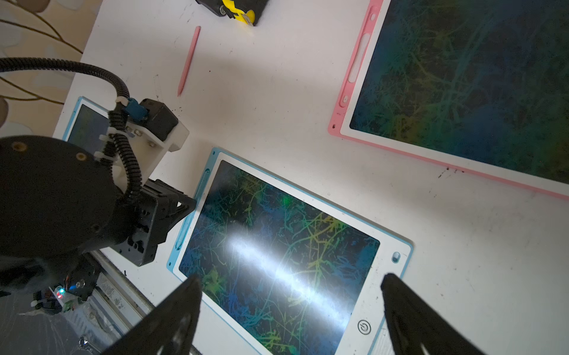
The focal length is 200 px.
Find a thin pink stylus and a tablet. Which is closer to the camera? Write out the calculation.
Thin pink stylus: at (196, 33), depth ≈ 34.3 cm
Tablet: at (291, 263), depth ≈ 24.0 cm
Compare the depths: 24.0 < 34.3
Answer: tablet
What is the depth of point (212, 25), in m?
0.336
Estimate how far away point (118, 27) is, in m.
0.431
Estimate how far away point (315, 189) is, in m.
0.244
